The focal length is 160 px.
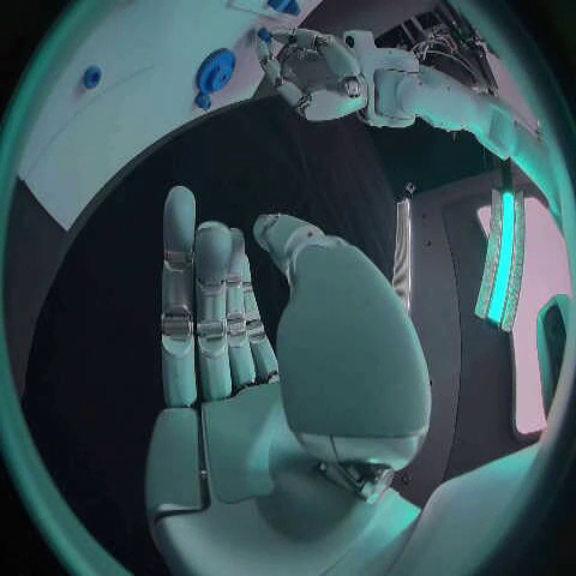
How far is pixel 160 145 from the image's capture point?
157 millimetres

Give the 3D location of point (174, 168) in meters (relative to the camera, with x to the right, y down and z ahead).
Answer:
(-0.163, -0.142, 0.182)

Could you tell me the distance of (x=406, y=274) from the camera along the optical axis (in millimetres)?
2113

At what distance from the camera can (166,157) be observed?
0.554 ft

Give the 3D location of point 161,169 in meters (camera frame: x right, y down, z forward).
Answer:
(-0.177, -0.136, 0.167)

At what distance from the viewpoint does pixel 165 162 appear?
0.555 ft

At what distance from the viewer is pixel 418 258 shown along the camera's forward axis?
6.680ft

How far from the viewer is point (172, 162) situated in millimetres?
177

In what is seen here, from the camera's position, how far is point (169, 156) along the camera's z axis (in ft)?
0.566

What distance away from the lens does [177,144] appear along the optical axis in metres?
0.177

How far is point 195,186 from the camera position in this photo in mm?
212
